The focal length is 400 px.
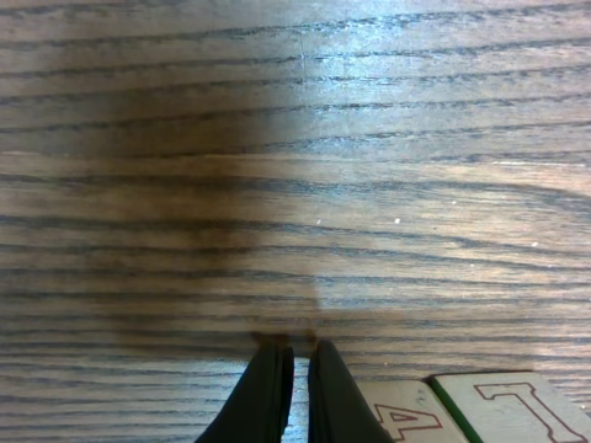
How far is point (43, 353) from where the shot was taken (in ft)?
0.307

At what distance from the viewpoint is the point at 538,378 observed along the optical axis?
4.33 inches

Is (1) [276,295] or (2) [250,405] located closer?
(2) [250,405]

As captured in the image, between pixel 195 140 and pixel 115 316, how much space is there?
4.6cm

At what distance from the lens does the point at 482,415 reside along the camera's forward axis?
93mm

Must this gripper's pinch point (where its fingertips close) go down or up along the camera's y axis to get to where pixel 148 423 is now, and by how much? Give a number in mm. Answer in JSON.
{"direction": "down", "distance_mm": 18}

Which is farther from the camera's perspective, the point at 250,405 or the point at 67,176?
the point at 67,176

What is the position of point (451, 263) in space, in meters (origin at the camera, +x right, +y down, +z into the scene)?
(0.039, 0.011, 0.101)

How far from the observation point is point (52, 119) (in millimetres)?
82

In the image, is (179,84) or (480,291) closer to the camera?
(179,84)

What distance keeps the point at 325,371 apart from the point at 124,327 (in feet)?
0.165

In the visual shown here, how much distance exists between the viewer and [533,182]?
9.9 centimetres

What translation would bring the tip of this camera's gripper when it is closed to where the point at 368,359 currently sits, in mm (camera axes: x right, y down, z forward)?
(22, 2, 10)

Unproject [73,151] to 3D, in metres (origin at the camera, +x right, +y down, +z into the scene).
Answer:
(-0.047, -0.015, 0.084)

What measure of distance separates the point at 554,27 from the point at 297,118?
0.203 feet

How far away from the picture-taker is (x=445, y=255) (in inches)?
3.96

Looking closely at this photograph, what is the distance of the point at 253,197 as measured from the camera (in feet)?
0.298

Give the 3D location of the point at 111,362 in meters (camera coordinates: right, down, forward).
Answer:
(-0.045, 0.034, 0.096)

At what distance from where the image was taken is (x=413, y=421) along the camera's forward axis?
0.093 metres

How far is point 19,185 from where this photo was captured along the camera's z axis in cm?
8.4

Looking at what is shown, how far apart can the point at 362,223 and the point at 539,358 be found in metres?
0.067

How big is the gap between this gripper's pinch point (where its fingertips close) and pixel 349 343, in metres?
0.019

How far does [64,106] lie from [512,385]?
0.127m

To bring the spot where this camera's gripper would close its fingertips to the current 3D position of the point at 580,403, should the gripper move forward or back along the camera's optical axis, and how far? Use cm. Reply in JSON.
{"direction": "forward", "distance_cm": 2.3}

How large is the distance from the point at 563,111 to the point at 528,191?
0.020 metres
